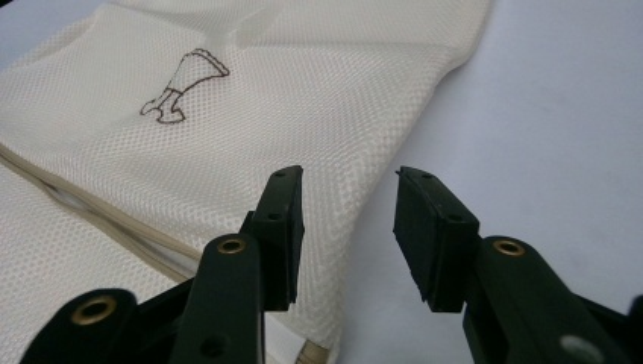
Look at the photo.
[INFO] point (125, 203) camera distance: 0.199 meters
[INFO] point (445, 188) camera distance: 0.089 meters
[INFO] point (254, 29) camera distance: 0.299 meters
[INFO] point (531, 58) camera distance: 0.234 meters
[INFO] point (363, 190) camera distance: 0.161 meters
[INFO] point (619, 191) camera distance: 0.172 meters
